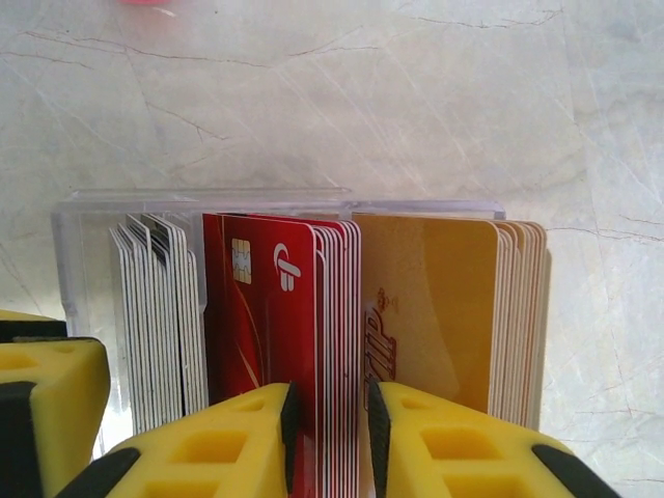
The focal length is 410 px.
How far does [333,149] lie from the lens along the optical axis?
143 millimetres

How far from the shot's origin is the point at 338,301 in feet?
0.272

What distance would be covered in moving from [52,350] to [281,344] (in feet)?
0.170

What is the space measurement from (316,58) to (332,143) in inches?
1.13

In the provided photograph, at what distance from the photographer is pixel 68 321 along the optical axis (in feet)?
0.460

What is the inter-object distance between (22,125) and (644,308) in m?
0.245

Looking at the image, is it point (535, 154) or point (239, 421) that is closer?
point (239, 421)

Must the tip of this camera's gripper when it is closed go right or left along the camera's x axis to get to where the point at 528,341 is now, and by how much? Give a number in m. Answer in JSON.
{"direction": "right", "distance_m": 0.039}

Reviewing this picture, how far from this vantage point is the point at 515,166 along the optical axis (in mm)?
153

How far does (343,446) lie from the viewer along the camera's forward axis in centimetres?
8.8

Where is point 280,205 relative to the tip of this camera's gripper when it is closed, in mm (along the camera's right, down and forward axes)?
(-18, -51, 51)

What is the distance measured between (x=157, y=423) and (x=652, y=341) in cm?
19.7

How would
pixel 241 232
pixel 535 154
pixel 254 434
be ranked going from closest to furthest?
pixel 254 434 < pixel 241 232 < pixel 535 154

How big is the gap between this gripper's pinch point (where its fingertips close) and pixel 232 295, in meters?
0.040

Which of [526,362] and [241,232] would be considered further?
[241,232]

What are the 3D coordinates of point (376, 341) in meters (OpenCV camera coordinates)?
(0.012, 0.022, 0.096)

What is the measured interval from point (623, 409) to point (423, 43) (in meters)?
0.176

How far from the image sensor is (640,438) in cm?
18.2

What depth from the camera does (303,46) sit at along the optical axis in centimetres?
13.6

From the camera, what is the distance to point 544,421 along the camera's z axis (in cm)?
17.3

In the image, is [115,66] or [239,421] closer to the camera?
[239,421]

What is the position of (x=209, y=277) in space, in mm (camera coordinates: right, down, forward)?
(-37, 8, 127)

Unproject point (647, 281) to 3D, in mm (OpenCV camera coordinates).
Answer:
(135, 13, 169)

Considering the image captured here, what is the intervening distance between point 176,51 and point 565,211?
15.4cm

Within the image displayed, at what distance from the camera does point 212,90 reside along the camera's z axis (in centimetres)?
13.5

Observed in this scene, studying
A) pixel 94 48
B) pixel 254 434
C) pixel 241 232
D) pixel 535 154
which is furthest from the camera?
pixel 535 154

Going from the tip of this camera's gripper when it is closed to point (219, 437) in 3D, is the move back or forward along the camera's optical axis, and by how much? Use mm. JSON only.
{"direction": "back", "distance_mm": 23}
